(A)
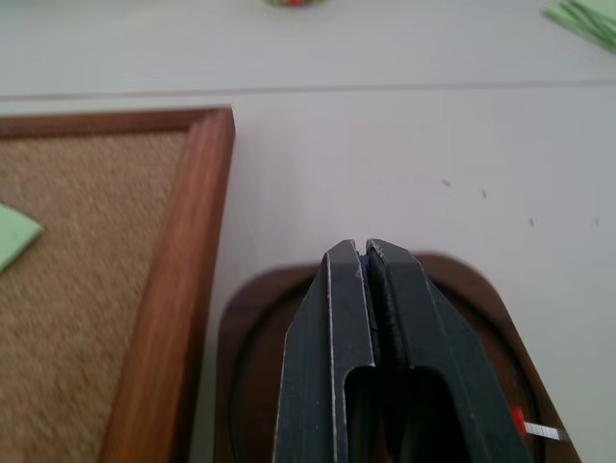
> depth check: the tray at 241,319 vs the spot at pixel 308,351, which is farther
The farther one is the tray at 241,319.
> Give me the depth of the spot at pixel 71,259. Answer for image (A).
The camera is 137mm from the spot at pixel 71,259.
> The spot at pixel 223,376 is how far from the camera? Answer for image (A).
The camera is 111mm from the spot at pixel 223,376.
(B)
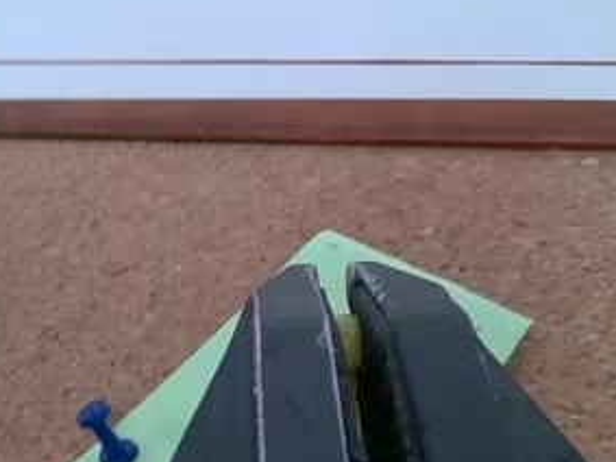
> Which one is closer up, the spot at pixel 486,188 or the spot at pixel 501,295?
the spot at pixel 501,295
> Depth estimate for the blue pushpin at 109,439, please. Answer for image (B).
That's 154mm.
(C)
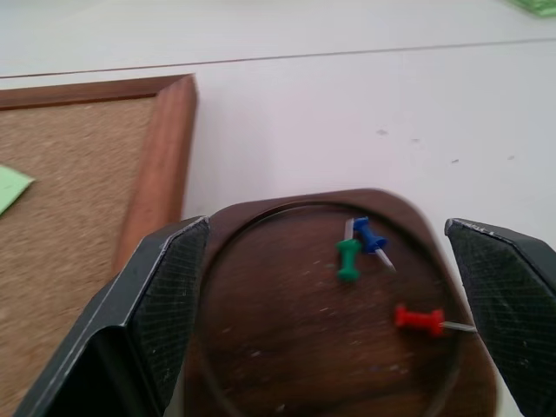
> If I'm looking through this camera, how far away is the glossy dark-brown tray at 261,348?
Around 109mm.
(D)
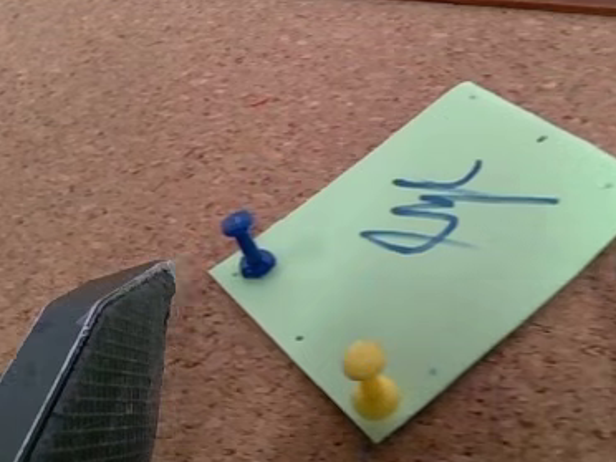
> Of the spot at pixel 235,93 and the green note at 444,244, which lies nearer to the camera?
Should be the green note at 444,244.
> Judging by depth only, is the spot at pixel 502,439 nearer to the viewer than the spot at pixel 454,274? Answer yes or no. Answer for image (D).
yes
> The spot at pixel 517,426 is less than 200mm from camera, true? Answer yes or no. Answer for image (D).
yes
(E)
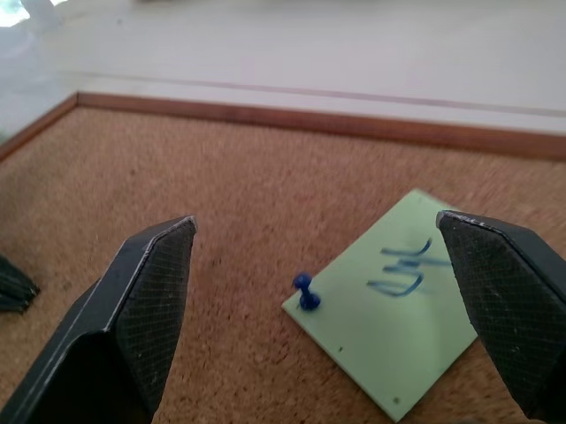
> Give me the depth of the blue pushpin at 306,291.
Estimated at 121mm.
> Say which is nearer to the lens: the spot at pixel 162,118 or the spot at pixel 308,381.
The spot at pixel 308,381 is closer to the camera.
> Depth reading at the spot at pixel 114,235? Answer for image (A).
It's 144mm away.
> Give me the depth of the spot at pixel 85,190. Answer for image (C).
That's 149mm.
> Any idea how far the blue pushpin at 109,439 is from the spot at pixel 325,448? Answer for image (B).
approx 97mm
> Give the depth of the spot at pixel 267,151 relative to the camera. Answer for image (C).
The spot at pixel 267,151 sits about 175mm away.
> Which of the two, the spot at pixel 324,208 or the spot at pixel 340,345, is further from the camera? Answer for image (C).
Farther: the spot at pixel 324,208
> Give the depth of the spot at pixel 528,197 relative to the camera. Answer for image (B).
Roughly 197mm from the viewpoint.
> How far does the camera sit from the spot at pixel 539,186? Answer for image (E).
The depth is 144mm.
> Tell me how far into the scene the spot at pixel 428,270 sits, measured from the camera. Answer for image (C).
Estimated at 124mm.
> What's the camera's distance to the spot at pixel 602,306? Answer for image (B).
It's about 169mm away.
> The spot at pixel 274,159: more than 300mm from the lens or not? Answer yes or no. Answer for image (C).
no
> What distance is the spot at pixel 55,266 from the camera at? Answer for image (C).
I'd estimate 126mm.
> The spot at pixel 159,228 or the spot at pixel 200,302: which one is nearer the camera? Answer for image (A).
The spot at pixel 200,302.
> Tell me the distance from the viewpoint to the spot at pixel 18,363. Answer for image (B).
It's about 181mm away.
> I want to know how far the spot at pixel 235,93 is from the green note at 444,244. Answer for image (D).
About 75mm.
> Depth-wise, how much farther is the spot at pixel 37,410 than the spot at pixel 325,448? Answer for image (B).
Estimated 103mm.
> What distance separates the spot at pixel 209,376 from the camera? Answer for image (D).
The camera is 120mm from the spot at pixel 209,376.
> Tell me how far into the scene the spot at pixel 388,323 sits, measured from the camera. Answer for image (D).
About 119mm.
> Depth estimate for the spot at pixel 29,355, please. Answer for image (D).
It's 70mm away.
